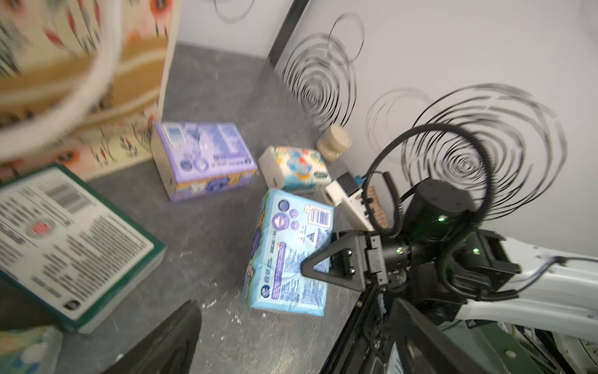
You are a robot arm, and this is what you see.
- my fingertips and the blue pack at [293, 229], less than 30 centimetres apart?
- Yes.
